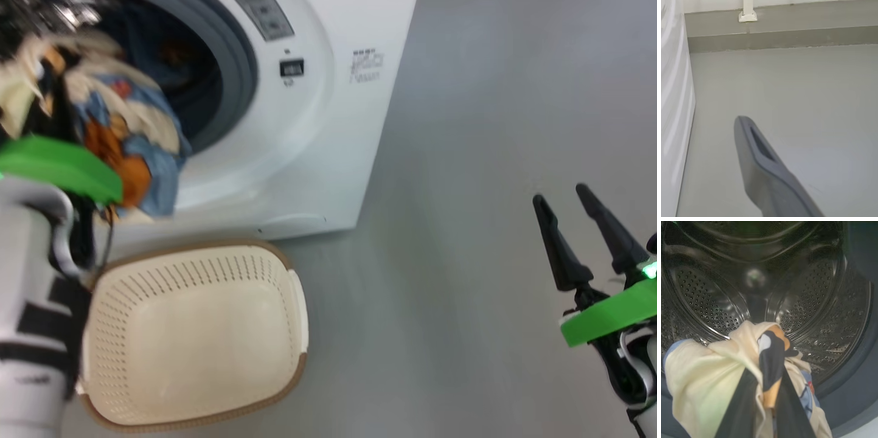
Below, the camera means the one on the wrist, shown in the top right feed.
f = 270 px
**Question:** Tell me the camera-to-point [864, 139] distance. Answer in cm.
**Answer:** 71.3 cm

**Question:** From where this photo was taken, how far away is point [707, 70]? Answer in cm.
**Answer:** 92.1 cm

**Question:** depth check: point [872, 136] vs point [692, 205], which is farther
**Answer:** point [872, 136]

